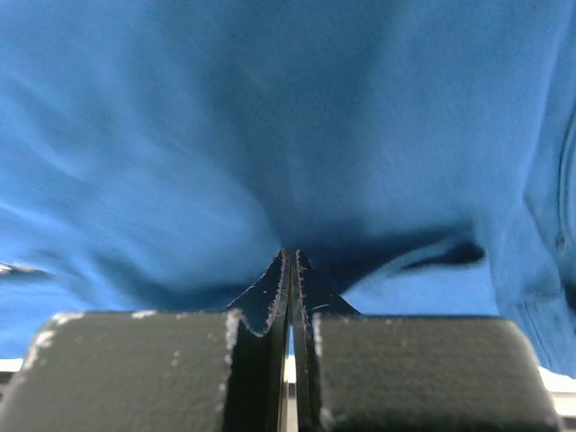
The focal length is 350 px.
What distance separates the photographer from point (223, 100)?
0.434 ft

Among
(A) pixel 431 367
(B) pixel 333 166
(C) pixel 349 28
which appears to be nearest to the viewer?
(A) pixel 431 367

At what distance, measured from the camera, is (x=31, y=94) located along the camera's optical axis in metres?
0.14

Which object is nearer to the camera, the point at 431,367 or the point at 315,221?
the point at 431,367

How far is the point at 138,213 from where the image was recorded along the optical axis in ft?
0.57

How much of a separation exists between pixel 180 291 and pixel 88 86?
0.11m

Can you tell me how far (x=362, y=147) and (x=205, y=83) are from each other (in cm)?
6.4

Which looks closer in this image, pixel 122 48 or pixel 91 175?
pixel 122 48

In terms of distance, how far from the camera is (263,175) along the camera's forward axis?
0.15 meters

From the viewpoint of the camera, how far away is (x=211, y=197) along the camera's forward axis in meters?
0.16

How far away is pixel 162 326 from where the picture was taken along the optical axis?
3.8 centimetres

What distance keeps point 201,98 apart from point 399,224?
0.10 meters

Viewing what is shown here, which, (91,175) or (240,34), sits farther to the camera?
(91,175)

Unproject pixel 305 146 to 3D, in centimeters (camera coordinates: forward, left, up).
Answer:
(14.2, -0.6, 3.1)

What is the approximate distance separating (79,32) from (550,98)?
6.06 inches

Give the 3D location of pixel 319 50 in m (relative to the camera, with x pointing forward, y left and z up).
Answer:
(0.117, -0.009, 0.058)

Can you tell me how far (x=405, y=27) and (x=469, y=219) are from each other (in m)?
0.08

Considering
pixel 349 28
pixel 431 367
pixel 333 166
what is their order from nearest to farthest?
pixel 431 367, pixel 349 28, pixel 333 166

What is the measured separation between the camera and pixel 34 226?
180 mm

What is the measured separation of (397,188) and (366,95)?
44mm

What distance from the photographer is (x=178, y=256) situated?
0.19 meters

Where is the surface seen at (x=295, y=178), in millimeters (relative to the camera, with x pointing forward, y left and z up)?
(153, -2, 19)

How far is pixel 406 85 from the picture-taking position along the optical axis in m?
0.12
